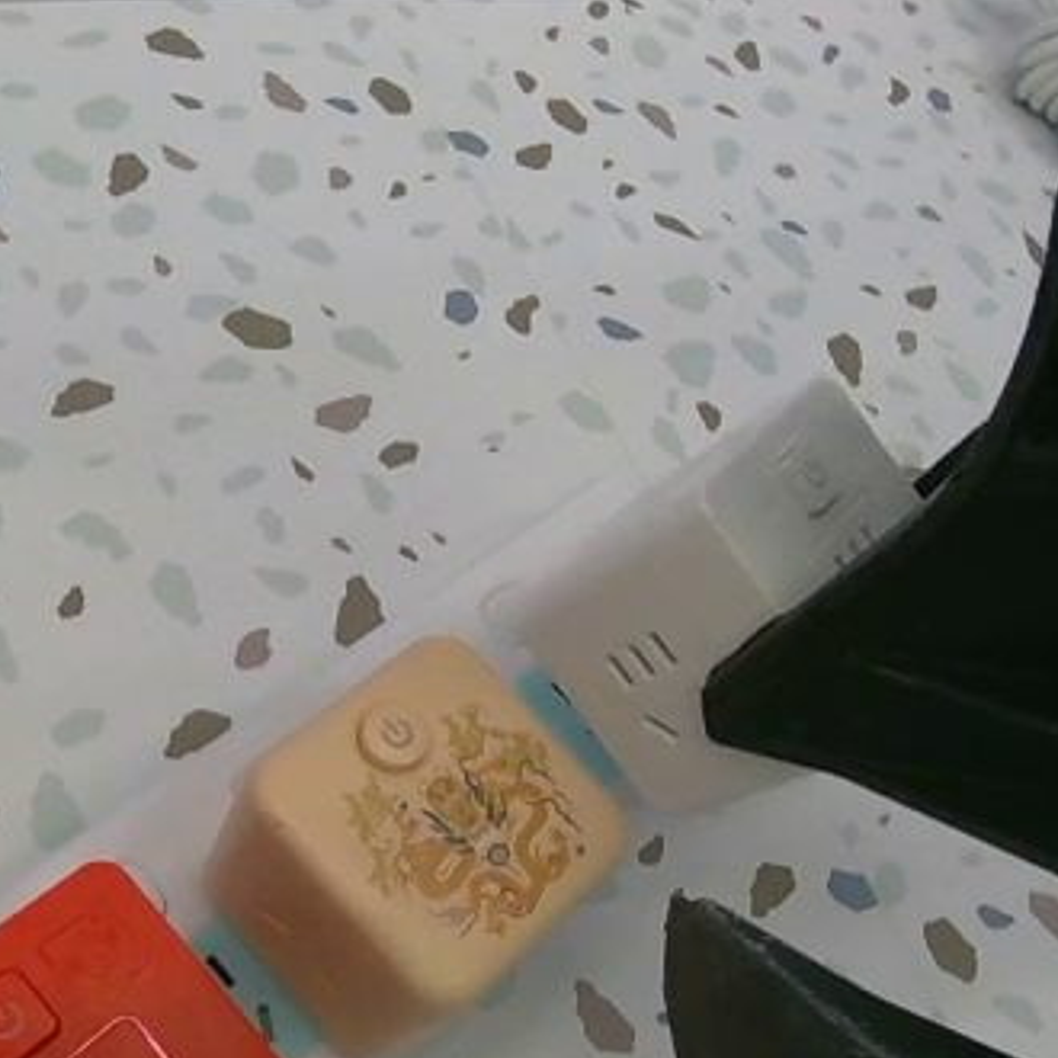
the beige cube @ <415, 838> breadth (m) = 0.071
